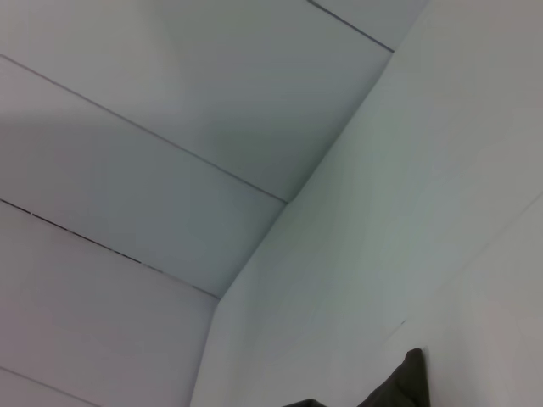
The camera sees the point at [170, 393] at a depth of 43.9 inches.
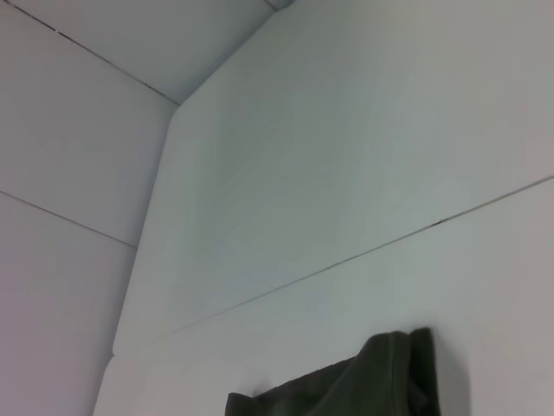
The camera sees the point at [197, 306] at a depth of 29.6 inches.
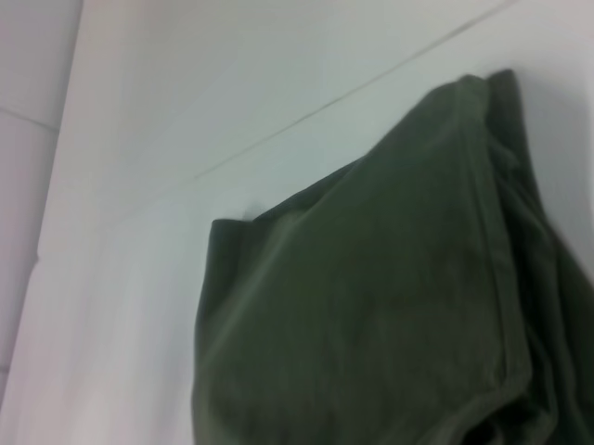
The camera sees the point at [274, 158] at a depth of 17.6 inches.
